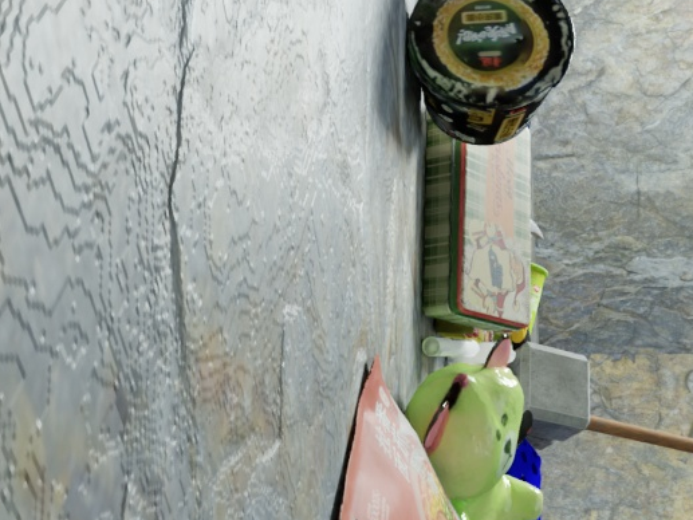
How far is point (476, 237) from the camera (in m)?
1.114
